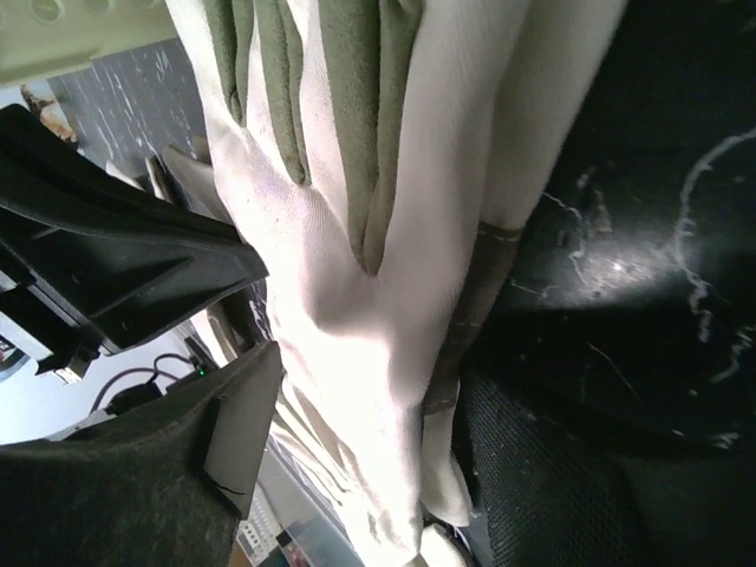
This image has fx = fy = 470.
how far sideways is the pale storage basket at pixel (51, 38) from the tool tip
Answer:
For the pale storage basket: 103 mm to the left.
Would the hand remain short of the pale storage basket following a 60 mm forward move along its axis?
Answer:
Yes.
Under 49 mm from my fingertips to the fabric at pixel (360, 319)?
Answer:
Yes.
